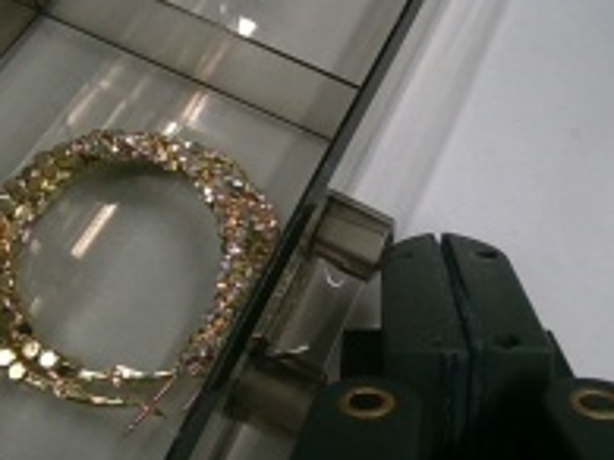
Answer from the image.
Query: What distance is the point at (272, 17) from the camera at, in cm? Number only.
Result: 14.0
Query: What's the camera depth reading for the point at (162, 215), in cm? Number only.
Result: 12.0
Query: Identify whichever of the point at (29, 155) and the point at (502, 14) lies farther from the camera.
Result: point at (502, 14)
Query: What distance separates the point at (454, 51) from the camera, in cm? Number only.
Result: 13.9
